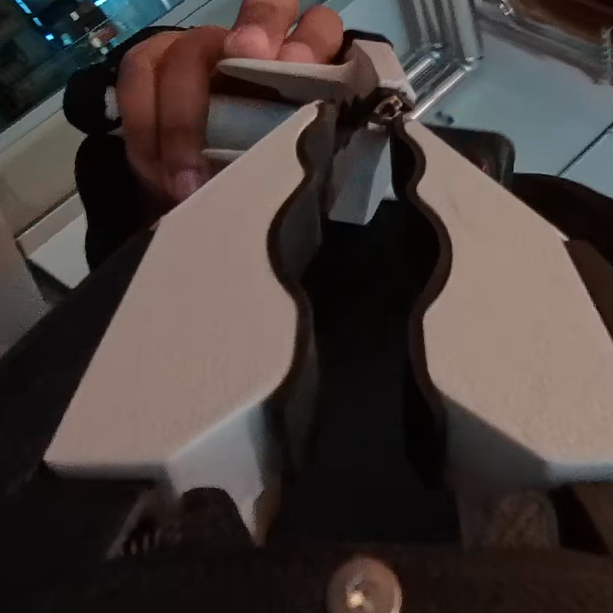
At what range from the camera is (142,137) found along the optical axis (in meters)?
0.238

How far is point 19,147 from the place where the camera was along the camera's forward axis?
372.4 centimetres

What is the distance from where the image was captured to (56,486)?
7.1 cm

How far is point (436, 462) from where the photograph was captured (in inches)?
3.18

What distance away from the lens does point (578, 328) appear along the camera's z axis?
0.078 metres

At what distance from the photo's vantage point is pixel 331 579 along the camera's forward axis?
57 mm
